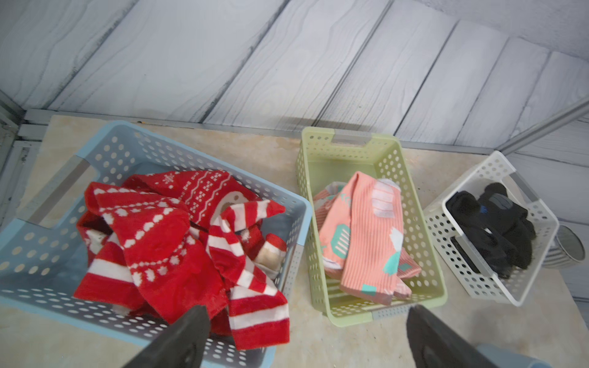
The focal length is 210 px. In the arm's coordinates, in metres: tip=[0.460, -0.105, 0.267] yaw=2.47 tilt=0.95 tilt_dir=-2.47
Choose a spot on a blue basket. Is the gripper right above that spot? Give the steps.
Blue basket: at (125, 156)
Spot straight below the gripper: (259, 304)
Offset right in the picture ≈ -0.205 m
Offset up in the picture ≈ 0.184 m
Picture right, in the arm's axes = (cos(yaw), sin(yaw)) = (cos(2.47), sin(2.47)) = (-0.783, 0.622)
Picture up, in the arm's axes = (-sin(yaw), cos(yaw)) = (-0.622, -0.783)
Move = offset right * picture right + offset up * picture up = -0.205 * (-0.783, 0.622) + 0.184 * (-0.622, -0.783) = (0.046, -0.272) m
Goal = tip + move = (0.460, -0.105) + (0.046, -0.272) = (0.506, -0.377) m
Distance to move = sqrt(0.046^2 + (-0.272)^2) = 0.276 m
Lined up (within 0.02 m)? 0.276 >= 0.02, so no
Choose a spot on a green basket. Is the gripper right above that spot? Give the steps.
Green basket: at (336, 152)
Spot straight below the gripper: (259, 304)
Offset right in the picture ≈ 0.140 m
Offset up in the picture ≈ 0.259 m
Picture right, in the arm's axes = (cos(yaw), sin(yaw)) = (cos(2.47), sin(2.47)) = (-0.783, 0.622)
Picture up, in the arm's axes = (-sin(yaw), cos(yaw)) = (-0.622, -0.783)
Move = offset right * picture right + offset up * picture up = 0.140 * (-0.783, 0.622) + 0.259 * (-0.622, -0.783) = (-0.271, -0.116) m
Goal = tip + move = (0.460, -0.105) + (-0.271, -0.116) = (0.189, -0.221) m
Distance to move = sqrt((-0.271)^2 + (-0.116)^2) = 0.295 m
Lined up (within 0.02 m)? 0.295 >= 0.02, so no
